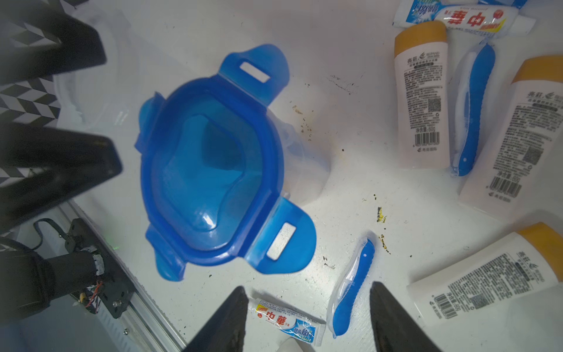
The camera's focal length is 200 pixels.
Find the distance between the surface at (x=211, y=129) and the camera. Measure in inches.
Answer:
approx. 4.0 inches
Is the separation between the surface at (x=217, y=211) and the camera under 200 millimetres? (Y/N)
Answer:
Y
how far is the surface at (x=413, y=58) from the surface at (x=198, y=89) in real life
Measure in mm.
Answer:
approx. 180 millimetres
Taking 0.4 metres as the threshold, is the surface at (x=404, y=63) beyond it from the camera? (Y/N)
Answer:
N
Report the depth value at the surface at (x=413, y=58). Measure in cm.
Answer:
approx. 17.4 centimetres
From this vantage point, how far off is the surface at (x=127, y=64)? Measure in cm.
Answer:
approx. 33.7 centimetres
